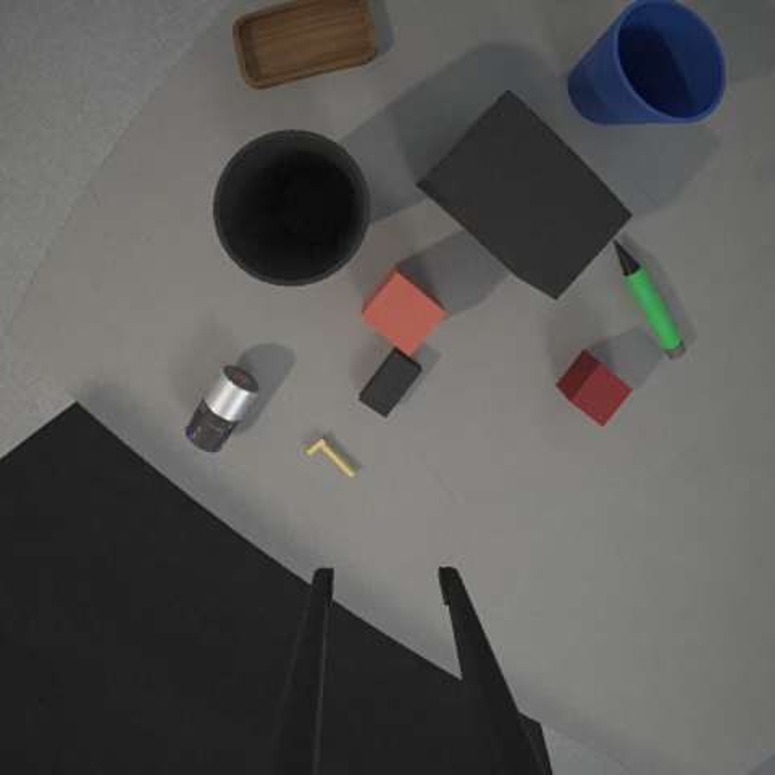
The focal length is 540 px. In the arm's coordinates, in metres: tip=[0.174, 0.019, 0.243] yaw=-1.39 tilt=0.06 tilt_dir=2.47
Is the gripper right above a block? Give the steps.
Block: at (389, 383)
Going straight down, the gripper lands at: (384, 366)
Gap right in the picture ≈ 0.004 m
Gap up in the picture ≈ -0.013 m
Picture right, in the arm's axes = (cos(yaw), sin(yaw)) = (cos(-1.39), sin(-1.39)) = (0.180, -0.984)
Picture up, in the arm's axes = (-sin(yaw), cos(yaw)) = (0.984, 0.180)
Move = gap right × picture right + gap up × picture up = 0.004 × (0.180, -0.984) + (-0.013) × (0.984, 0.180) = (-0.012, -0.006) m
Target = tip + move = (0.174, 0.019) + (-0.012, -0.006) = (0.162, 0.013) m
Length of the move = √((-0.012)² + (-0.006)²) = 0.013 m
Lined up (within 0.02 m)? 0.013 < 0.02, so yes
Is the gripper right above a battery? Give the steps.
Battery: at (222, 409)
Going straight down, the gripper lands at: (384, 366)
Gap right in the picture ≈ -0.117 m
Gap up in the picture ≈ -0.028 m
Picture right, in the arm's axes = (cos(yaw), sin(yaw)) = (cos(-1.39), sin(-1.39)) = (0.180, -0.984)
Picture up, in the arm's axes = (-sin(yaw), cos(yaw)) = (0.984, 0.180)
Move = gap right × picture right + gap up × picture up = -0.117 × (0.180, -0.984) + (-0.028) × (0.984, 0.180) = (-0.049, 0.110) m
Target = tip + move = (0.174, 0.019) + (-0.049, 0.110) = (0.125, 0.129) m
Length of the move = √((-0.049)² + 0.110²) = 0.120 m
Lined up (within 0.02 m)? 0.120 ≥ 0.02, so no
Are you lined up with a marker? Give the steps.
Marker: at (651, 304)
Going straight down, the gripper lands at: (384, 366)
Gap right in the picture ≈ 0.199 m
Gap up in the picture ≈ 0.054 m
Picture right, in the arm's axes = (cos(yaw), sin(yaw)) = (cos(-1.39), sin(-1.39)) = (0.180, -0.984)
Picture up, in the arm's axes = (-sin(yaw), cos(yaw)) = (0.984, 0.180)
Move = gap right × picture right + gap up × picture up = 0.199 × (0.180, -0.984) + 0.054 × (0.984, 0.180) = (0.089, -0.186) m
Target = tip + move = (0.174, 0.019) + (0.089, -0.186) = (0.263, -0.167) m
Length of the move = √(0.089² + (-0.186)²) = 0.206 m
Lined up (within 0.02 m)? 0.206 ≥ 0.02, so no
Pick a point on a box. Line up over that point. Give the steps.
Box: at (525, 196)
Going straight down, the gripper lands at: (384, 366)
Gap right in the picture ≈ 0.072 m
Gap up in the picture ≈ 0.122 m
Picture right, in the arm's axes = (cos(yaw), sin(yaw)) = (cos(-1.39), sin(-1.39)) = (0.180, -0.984)
Picture up, in the arm's axes = (-sin(yaw), cos(yaw)) = (0.984, 0.180)
Move = gap right × picture right + gap up × picture up = 0.072 × (0.180, -0.984) + 0.122 × (0.984, 0.180) = (0.133, -0.049) m
Target = tip + move = (0.174, 0.019) + (0.133, -0.049) = (0.307, -0.030) m
Length of the move = √(0.133² + (-0.049)²) = 0.142 m
Lined up before moving (within 0.02 m)? 0.142 ≥ 0.02, so no
